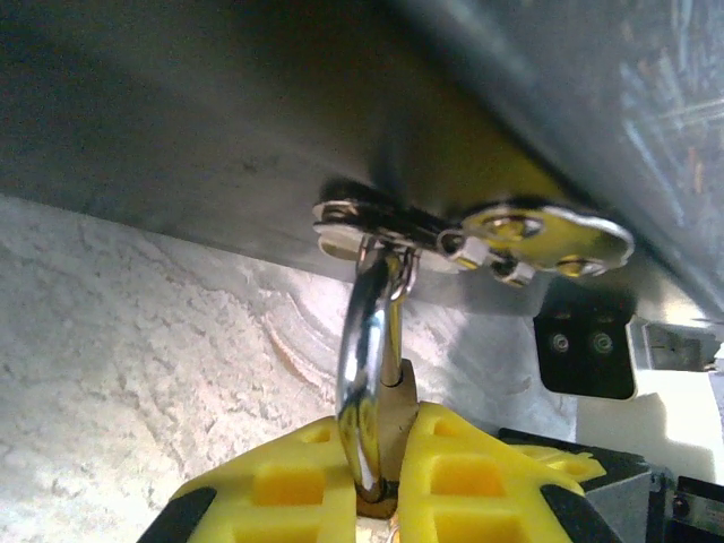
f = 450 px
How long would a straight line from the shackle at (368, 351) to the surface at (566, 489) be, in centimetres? 3.3 centimetres
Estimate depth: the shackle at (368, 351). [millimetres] 63 millimetres
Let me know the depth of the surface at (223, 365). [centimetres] 10.6 centimetres
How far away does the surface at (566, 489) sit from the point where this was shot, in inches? 2.4 inches
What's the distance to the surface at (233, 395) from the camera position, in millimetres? 108 millimetres
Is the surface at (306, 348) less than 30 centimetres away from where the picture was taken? yes
